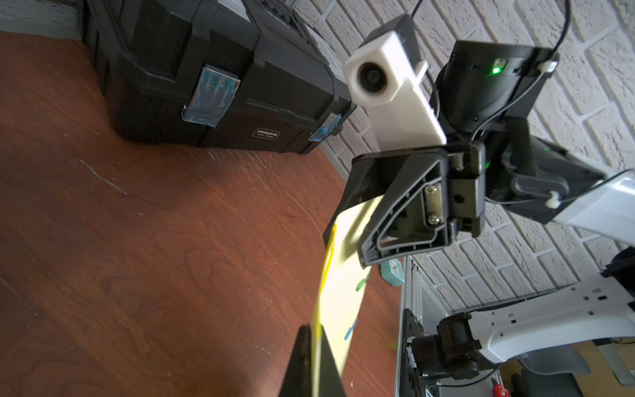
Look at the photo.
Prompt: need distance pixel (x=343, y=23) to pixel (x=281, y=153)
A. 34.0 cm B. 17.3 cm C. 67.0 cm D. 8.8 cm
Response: A

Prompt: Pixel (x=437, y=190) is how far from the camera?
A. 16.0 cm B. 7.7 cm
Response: A

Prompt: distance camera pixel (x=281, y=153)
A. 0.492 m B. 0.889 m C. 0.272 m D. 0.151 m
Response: A

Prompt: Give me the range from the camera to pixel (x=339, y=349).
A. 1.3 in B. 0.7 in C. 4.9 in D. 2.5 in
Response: C

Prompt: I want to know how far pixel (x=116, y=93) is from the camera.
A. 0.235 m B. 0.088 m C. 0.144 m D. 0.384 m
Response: A

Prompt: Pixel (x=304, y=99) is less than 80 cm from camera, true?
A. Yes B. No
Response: A

